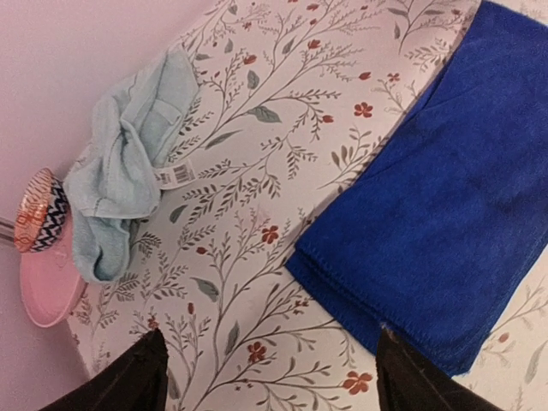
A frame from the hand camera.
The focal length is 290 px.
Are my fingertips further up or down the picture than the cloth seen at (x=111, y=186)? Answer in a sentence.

The fingertips are further down in the picture.

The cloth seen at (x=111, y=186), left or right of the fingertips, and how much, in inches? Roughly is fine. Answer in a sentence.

For the fingers to line up with the cloth seen at (x=111, y=186), the hand should shift 6 inches to the left.

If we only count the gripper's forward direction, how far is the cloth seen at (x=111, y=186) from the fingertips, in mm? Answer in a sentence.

In the gripper's forward direction, the gap from the tips to the cloth seen at (x=111, y=186) measures 165 millimetres.

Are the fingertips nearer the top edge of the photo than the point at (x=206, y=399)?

Yes.

